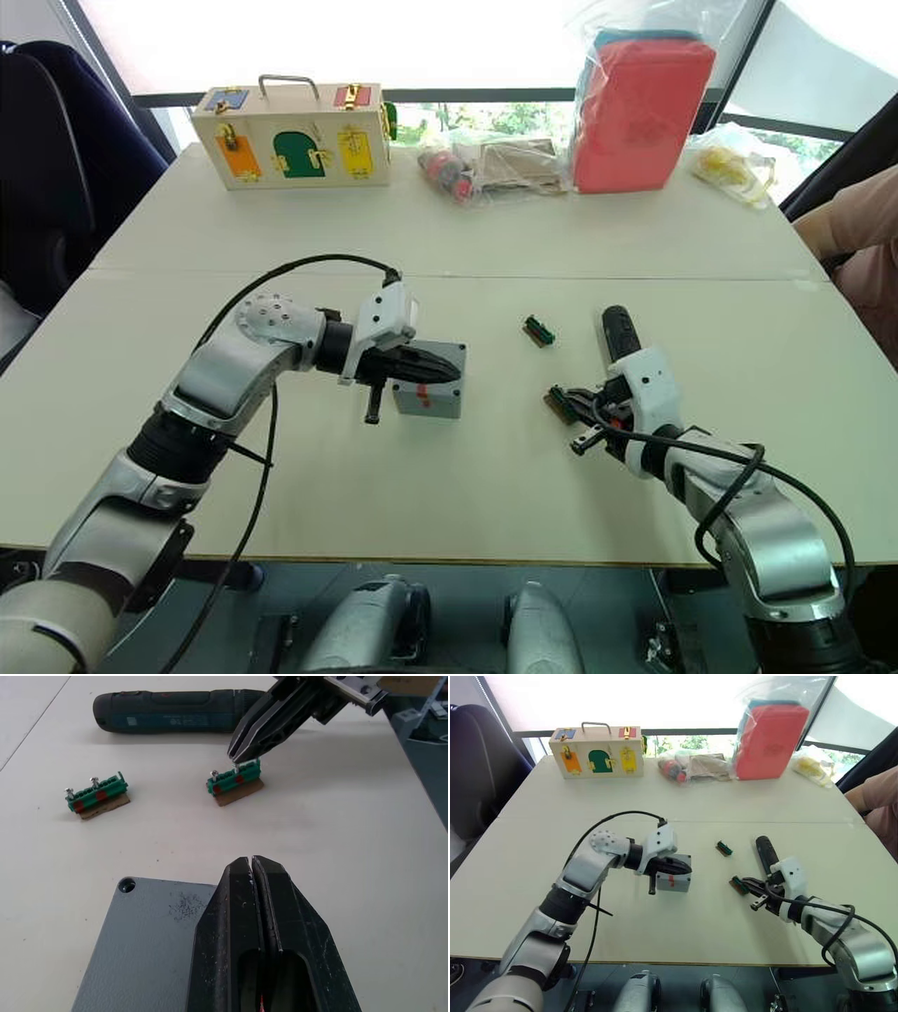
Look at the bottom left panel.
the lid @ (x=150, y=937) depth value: 11.2 cm
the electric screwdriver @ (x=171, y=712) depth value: 25.7 cm
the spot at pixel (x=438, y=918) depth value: 16.7 cm
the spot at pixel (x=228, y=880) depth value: 7.6 cm
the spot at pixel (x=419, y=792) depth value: 23.1 cm
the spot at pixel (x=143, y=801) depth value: 23.1 cm
